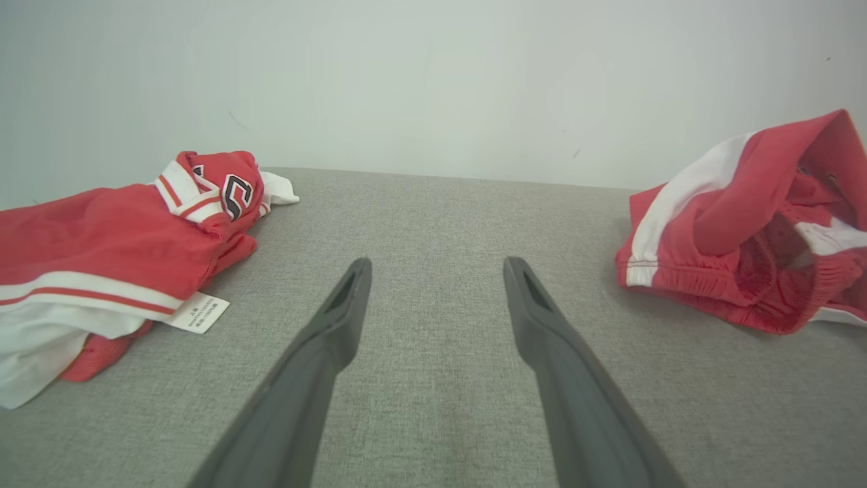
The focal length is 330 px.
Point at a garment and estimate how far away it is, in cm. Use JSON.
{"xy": [733, 258], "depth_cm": 19.9}
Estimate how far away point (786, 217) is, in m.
0.20
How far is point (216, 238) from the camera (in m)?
0.20
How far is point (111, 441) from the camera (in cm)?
14.8
